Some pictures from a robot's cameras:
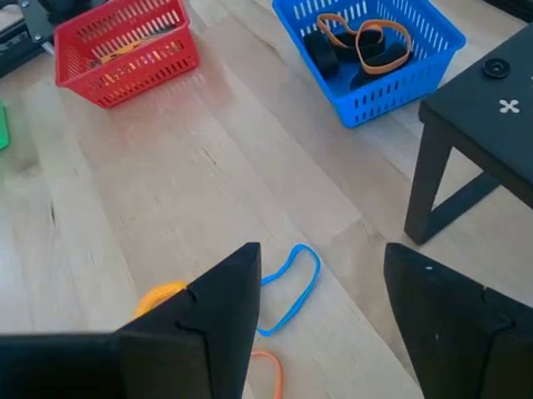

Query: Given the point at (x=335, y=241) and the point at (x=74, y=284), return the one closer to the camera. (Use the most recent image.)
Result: the point at (x=335, y=241)
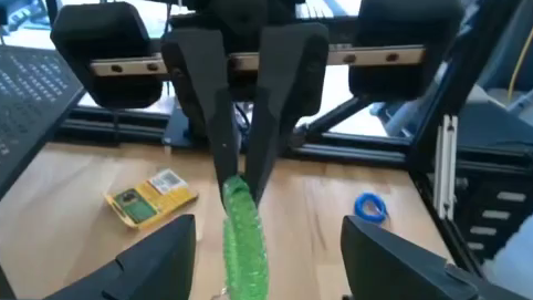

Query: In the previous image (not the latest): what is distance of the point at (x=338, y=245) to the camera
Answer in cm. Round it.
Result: 28 cm
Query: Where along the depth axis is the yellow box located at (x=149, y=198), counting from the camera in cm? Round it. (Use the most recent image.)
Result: 47 cm
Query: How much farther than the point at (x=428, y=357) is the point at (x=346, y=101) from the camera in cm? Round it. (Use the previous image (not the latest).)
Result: 20 cm
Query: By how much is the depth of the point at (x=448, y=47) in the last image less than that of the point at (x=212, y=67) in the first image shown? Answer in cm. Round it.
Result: 24 cm
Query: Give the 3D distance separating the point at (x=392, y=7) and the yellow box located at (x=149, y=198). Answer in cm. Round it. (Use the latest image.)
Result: 40 cm
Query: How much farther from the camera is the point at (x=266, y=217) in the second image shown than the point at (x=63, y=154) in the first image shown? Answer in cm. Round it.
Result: 7 cm
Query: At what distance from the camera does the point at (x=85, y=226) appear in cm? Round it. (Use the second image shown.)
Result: 43 cm
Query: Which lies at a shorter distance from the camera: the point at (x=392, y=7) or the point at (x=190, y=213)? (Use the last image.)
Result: the point at (x=392, y=7)
